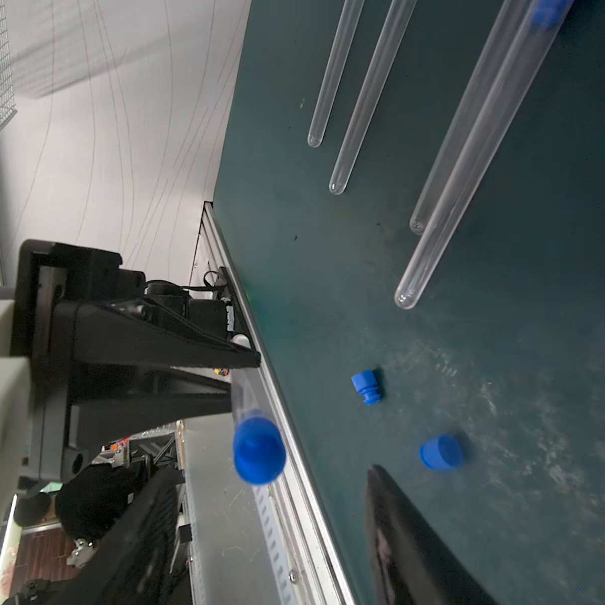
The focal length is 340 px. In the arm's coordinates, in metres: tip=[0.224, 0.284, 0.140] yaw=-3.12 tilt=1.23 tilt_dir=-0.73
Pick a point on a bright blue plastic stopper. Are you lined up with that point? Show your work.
Bright blue plastic stopper: at (442, 457)
Where the gripper would land, going straight down: (536, 451)
Error right in the image ~ -0.036 m
Error up in the image ~ -0.007 m
Image right, in the arm's axes = (cos(yaw), sin(yaw)) = (cos(-3.12), sin(-3.12)) = (-1.000, -0.022)
Image up, in the arm's axes = (-sin(yaw), cos(yaw)) = (0.022, -1.000)
Move = error right * image right + error up * image up = -0.036 * (-1.000, -0.022) + (-0.007) * (0.022, -1.000) = (0.036, 0.008) m
Target = tip + move = (0.224, 0.284) + (0.036, 0.008) = (0.260, 0.292) m
Length of the move = sqrt(0.036**2 + 0.008**2) = 0.037 m
Lined up (within 0.02 m)? 0.037 >= 0.02, so no
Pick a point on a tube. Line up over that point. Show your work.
Tube: at (513, 78)
Where the gripper would land, going straight down: (536, 451)
Error right in the image ~ 0.021 m (measured in the arm's xy plane; from this camera angle, the point appears left of the landing spot)
Error up in the image ~ 0.164 m
Image right, in the arm's axes = (cos(yaw), sin(yaw)) = (cos(-3.12), sin(-3.12)) = (-1.000, -0.022)
Image up, in the arm's axes = (-sin(yaw), cos(yaw)) = (0.022, -1.000)
Move = error right * image right + error up * image up = 0.021 * (-1.000, -0.022) + 0.164 * (0.022, -1.000) = (-0.017, -0.164) m
Target = tip + move = (0.224, 0.284) + (-0.017, -0.164) = (0.207, 0.120) m
Length of the move = sqrt((-0.017)**2 + (-0.164)**2) = 0.165 m
Lined up before the move (within 0.02 m)? 0.165 >= 0.02, so no
